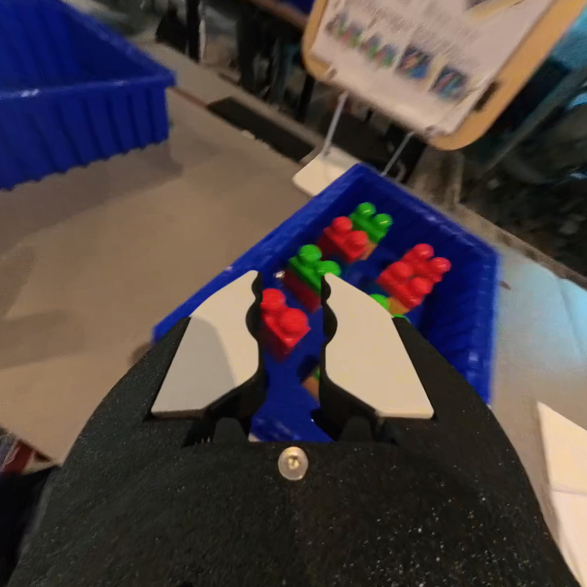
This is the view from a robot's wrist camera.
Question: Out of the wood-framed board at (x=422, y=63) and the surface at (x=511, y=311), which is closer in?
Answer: wood-framed board at (x=422, y=63)

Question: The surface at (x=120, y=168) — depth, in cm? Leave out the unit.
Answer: 39.4

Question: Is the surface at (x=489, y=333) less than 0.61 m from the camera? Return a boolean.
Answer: True

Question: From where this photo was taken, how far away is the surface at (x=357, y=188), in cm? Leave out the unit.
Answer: 42.2

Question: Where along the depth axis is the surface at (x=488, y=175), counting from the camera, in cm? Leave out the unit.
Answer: 261.3

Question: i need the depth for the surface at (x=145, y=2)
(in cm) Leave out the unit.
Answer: 283.6

